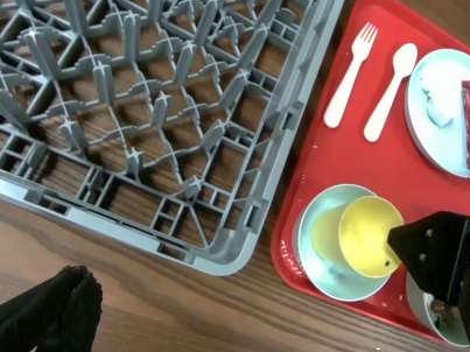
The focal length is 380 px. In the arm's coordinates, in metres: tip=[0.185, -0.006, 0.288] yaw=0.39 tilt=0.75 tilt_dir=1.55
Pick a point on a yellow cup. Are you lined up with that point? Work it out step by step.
Yellow cup: pixel (353, 226)
Where the gripper would land if it went straight down: (178, 250)
Offset right in the image ≈ 0.154 m
Offset up in the image ≈ 0.021 m
Image right, in the arm's axes = (cos(yaw), sin(yaw)) = (cos(0.39), sin(0.39)) = (0.925, 0.380)
Image up, in the arm's axes = (-sin(yaw), cos(yaw)) = (-0.380, 0.925)
Move = offset right × image right + offset up × image up = 0.154 × (0.925, 0.380) + 0.021 × (-0.380, 0.925) = (0.134, 0.078) m
New position = tip + move = (0.185, -0.006) + (0.134, 0.078) = (0.319, 0.072) m
Distance to move = √(0.134² + 0.078²) = 0.155 m
Lined up (within 0.02 m)? 0.155 ≥ 0.02, so no
